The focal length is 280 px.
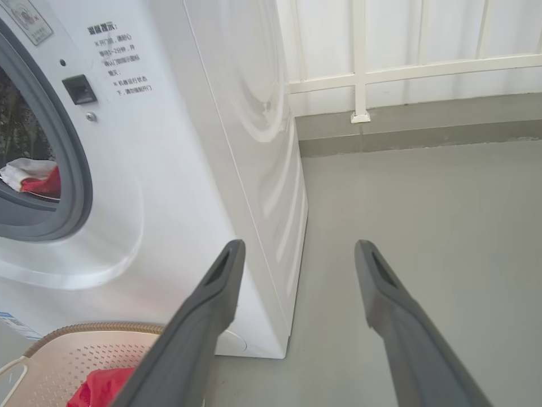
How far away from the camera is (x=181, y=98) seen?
21.7cm

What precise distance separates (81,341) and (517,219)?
0.954m

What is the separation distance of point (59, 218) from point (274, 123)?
1.085ft

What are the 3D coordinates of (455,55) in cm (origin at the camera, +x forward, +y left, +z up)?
(97.2, -66.1, 53.3)

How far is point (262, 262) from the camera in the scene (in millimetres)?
369

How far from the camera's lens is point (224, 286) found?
81mm

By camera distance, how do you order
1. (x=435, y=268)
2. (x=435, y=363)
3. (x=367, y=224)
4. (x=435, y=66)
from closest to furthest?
(x=435, y=363), (x=435, y=268), (x=367, y=224), (x=435, y=66)

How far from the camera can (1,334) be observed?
68.4 cm

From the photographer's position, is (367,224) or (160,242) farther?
(367,224)

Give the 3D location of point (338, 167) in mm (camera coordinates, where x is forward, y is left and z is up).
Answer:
(1014, -246, 130)

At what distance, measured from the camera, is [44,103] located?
25.8 cm

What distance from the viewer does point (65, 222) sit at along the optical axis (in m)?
0.355

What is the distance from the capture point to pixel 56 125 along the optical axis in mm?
269

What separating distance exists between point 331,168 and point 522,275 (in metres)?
0.649

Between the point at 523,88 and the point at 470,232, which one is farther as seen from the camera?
the point at 523,88

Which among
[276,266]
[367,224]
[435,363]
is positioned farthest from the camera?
[367,224]

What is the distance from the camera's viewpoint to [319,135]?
109.5 centimetres

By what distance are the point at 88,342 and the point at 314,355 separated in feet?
1.297

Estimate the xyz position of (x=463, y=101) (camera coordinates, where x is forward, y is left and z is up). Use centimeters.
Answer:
(107.8, -76.9, 41.1)

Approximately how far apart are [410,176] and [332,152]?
33.1cm

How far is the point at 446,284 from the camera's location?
1.717 ft

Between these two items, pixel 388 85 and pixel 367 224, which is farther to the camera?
pixel 388 85

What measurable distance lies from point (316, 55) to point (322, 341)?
1.000m
